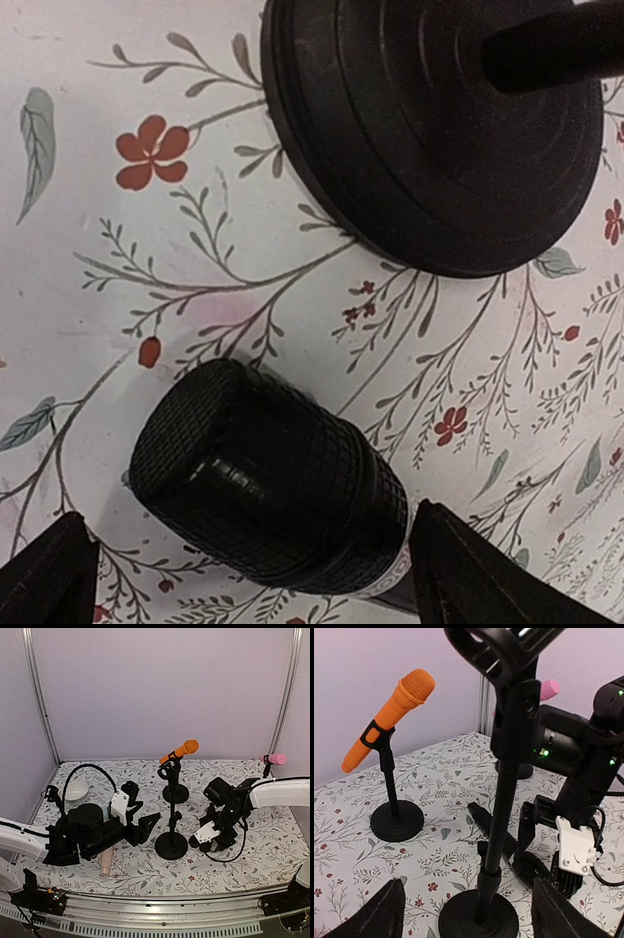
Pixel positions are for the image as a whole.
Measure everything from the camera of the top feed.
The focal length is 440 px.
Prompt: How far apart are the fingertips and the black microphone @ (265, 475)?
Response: 27 millimetres

